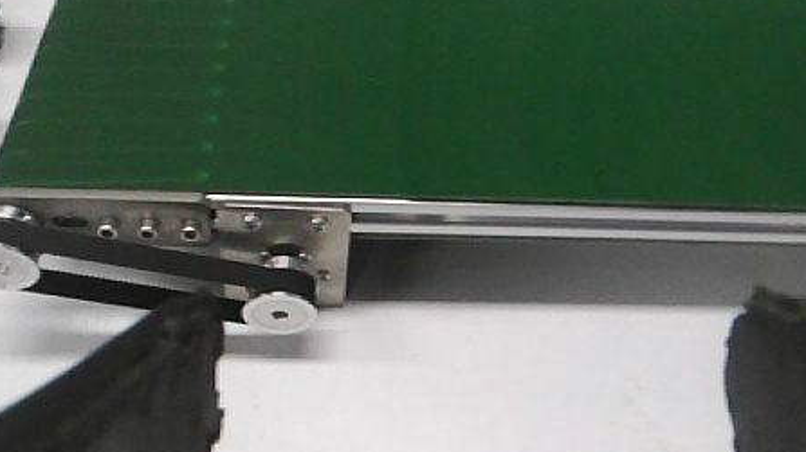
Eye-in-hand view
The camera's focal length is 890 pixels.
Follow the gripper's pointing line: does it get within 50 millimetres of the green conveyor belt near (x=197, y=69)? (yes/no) No
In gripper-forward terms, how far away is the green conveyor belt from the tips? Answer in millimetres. 265 millimetres
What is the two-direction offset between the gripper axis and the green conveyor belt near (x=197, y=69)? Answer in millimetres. Left: 115 millimetres, then down: 25 millimetres
